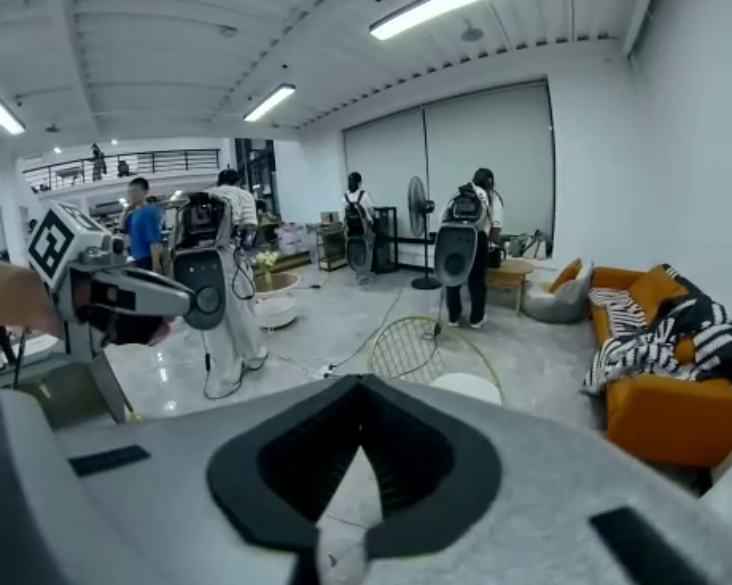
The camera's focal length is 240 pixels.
How far from the camera would you say the surface at (x=552, y=344) is? Report lengths in m.
Answer:
Judging by eye, the surface at (x=552, y=344) is 1.73 m from the camera.
What's nearer the camera in this picture, the surface at (x=556, y=199) or the surface at (x=527, y=398)?
Answer:
Comparing the surface at (x=556, y=199) with the surface at (x=527, y=398), the nearer to the camera is the surface at (x=527, y=398).
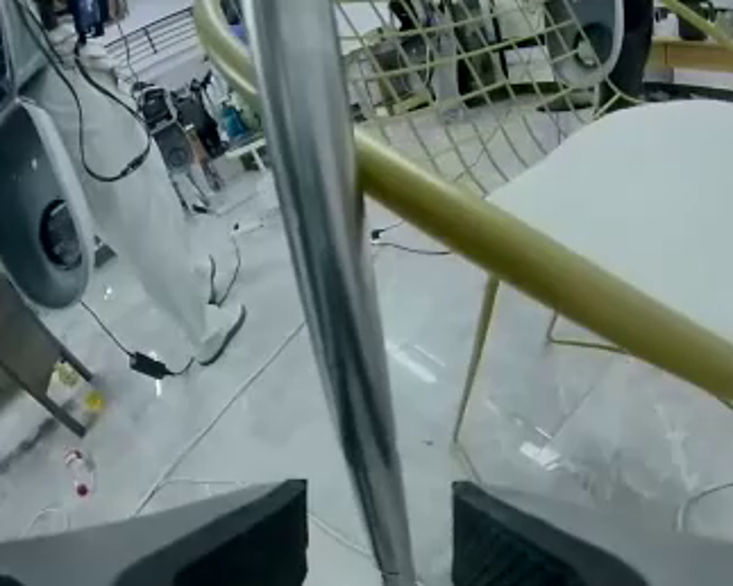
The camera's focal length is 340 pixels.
How far from the camera would you say the surface at (x=125, y=305) is? Report lengths in m.
Answer:
Judging by eye, the surface at (x=125, y=305) is 1.91 m from the camera.
What's nearer the camera in this picture, the surface at (x=409, y=148) or the surface at (x=618, y=491)?
Answer:
Comparing the surface at (x=409, y=148) with the surface at (x=618, y=491), the nearer to the camera is the surface at (x=618, y=491).
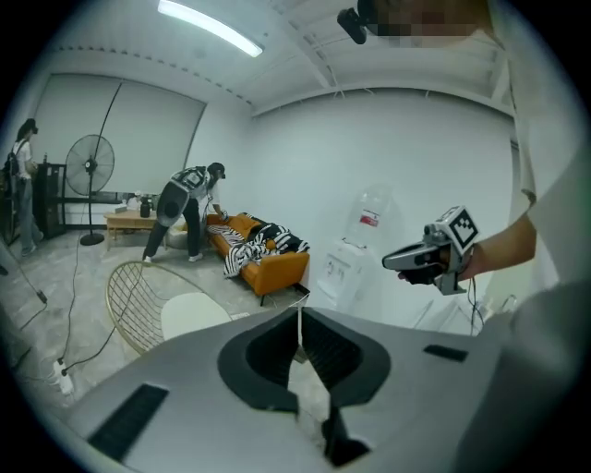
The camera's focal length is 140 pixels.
How far from the camera would you say the surface at (x=424, y=183) is? Report lengths in m.
Answer:
Judging by eye, the surface at (x=424, y=183) is 0.96 m from the camera.
What's nearer the camera in this picture, the surface at (x=208, y=214) or the surface at (x=389, y=173)?
Answer:
Comparing the surface at (x=208, y=214) with the surface at (x=389, y=173), the nearer to the camera is the surface at (x=389, y=173).
